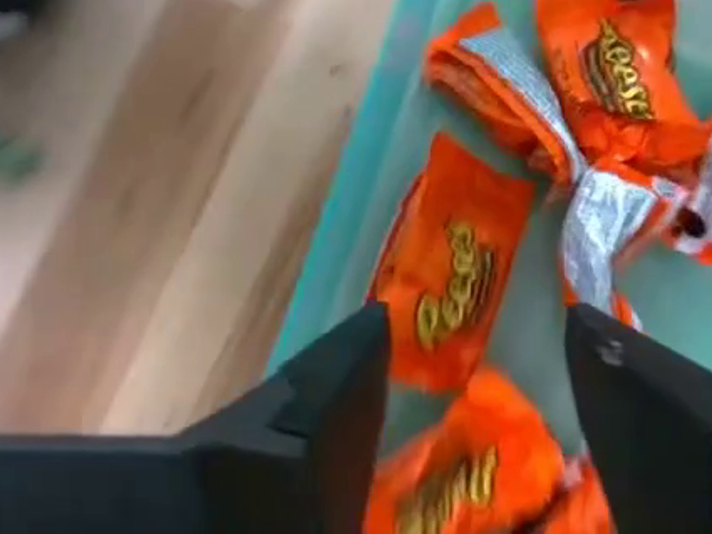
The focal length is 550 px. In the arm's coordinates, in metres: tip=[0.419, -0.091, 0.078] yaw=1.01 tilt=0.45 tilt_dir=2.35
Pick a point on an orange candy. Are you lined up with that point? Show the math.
Orange candy: at (448, 267)
Spot straight below the gripper: (446, 317)
Error right in the image ≈ 0.001 m
Error up in the image ≈ 0.016 m
Image right, in the arm's axes = (cos(yaw), sin(yaw)) = (cos(1.01), sin(1.01)) = (0.532, 0.847)
Image up, in the arm's axes = (-sin(yaw), cos(yaw)) = (-0.847, 0.532)
Move = error right × image right + error up × image up = 0.001 × (0.532, 0.847) + 0.016 × (-0.847, 0.532) = (-0.013, 0.009) m
Goal = tip + move = (0.419, -0.091) + (-0.013, 0.009) = (0.406, -0.082) m
Distance to move = √((-0.013)² + 0.009²) = 0.016 m
Lined up (within 0.02 m)? 0.016 < 0.02, so yes
